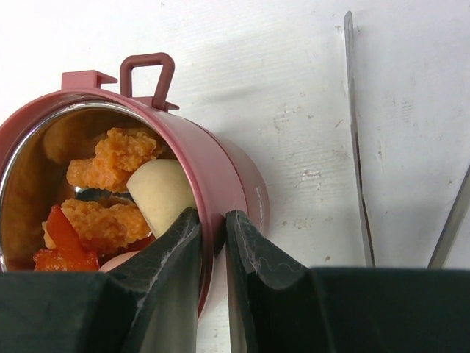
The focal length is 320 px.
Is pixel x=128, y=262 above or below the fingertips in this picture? In the picture, pixel x=128, y=262 is below the fingertips.
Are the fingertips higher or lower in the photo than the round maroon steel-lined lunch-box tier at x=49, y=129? The fingertips are lower in the photo.
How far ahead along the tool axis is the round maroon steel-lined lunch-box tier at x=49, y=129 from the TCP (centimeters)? I'd say 6cm.
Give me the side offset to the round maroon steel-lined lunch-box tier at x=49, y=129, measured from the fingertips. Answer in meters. My estimate is 0.10m left.
